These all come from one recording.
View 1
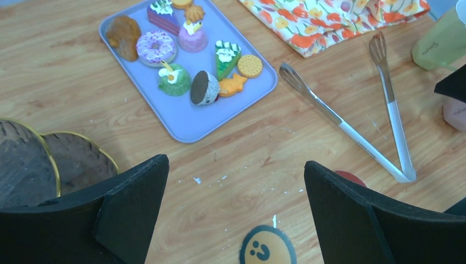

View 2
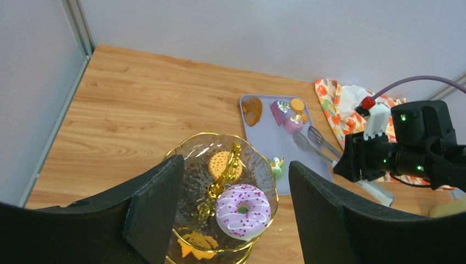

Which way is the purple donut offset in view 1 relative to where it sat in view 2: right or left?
Left.
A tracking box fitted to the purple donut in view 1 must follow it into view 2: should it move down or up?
Down.
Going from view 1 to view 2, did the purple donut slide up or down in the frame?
Down.
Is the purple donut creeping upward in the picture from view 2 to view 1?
Yes.
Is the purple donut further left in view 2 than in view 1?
No.
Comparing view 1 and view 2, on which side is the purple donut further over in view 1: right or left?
Left.
